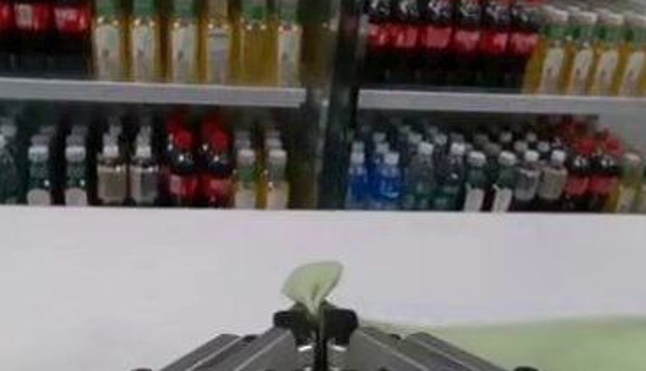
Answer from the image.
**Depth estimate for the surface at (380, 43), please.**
1.247 m

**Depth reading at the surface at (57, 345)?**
0.349 m

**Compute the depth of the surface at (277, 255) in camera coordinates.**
0.475 m

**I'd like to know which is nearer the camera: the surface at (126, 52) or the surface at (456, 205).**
The surface at (126, 52)

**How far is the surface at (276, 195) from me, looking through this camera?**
1.313 m

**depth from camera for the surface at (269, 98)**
1.199 m

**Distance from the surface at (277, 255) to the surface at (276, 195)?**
0.842 m

